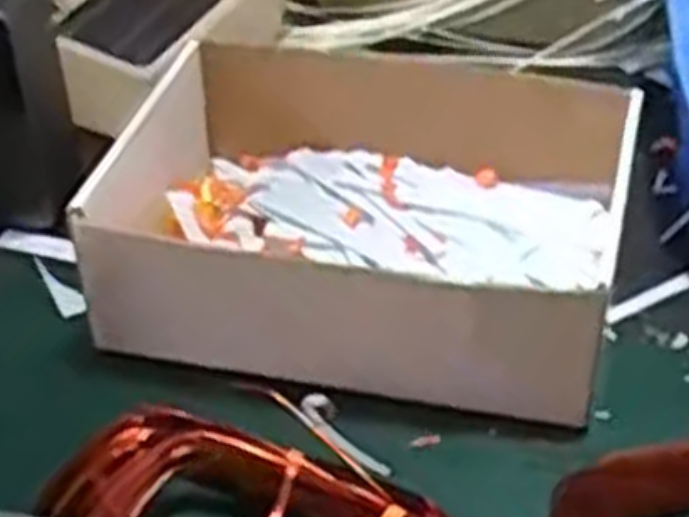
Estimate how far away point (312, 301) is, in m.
0.612
